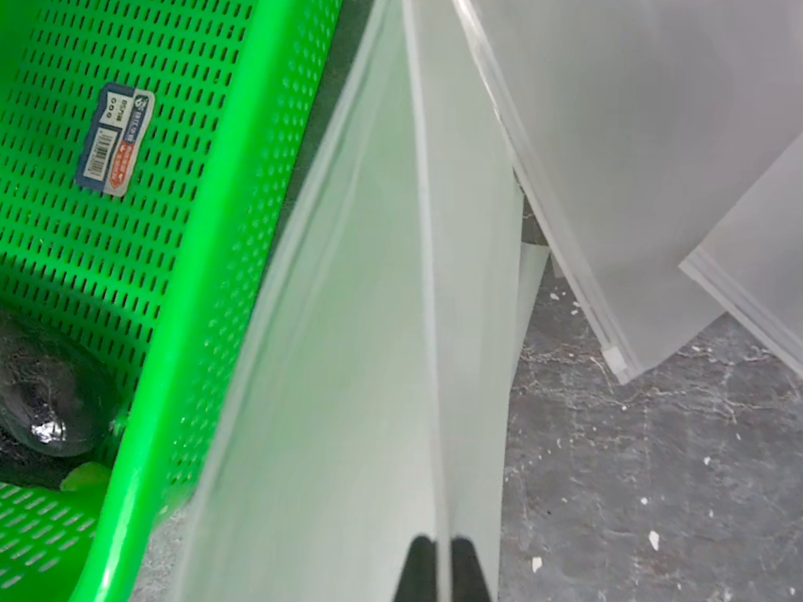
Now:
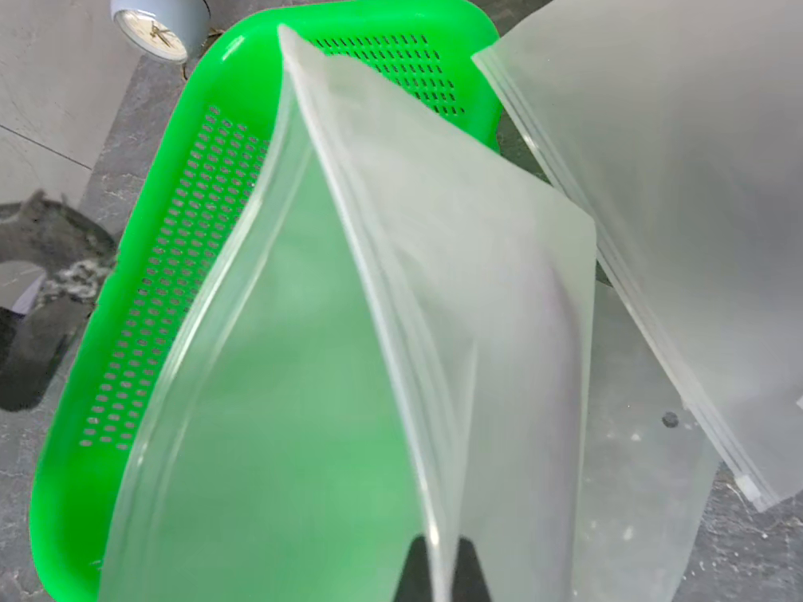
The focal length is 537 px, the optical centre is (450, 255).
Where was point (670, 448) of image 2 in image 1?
[534, 322]
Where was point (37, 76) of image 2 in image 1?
out of view
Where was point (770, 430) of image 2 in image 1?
[643, 299]
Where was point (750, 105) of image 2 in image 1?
out of view
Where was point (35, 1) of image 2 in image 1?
out of view
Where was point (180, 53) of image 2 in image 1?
out of view
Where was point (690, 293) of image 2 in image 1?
[576, 138]
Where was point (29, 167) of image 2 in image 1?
out of view
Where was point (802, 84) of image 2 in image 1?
out of view
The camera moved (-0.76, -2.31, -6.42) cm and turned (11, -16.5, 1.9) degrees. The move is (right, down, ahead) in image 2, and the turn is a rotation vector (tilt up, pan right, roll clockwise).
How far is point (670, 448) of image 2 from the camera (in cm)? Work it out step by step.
Same point in image 1: (534, 322)
Lens distortion: small, but non-square pixels can throw off triangulation
Depth: about 27.9 cm
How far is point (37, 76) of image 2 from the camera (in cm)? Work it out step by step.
Same point in image 1: out of view, so can't triangulate
Depth: about 63.7 cm
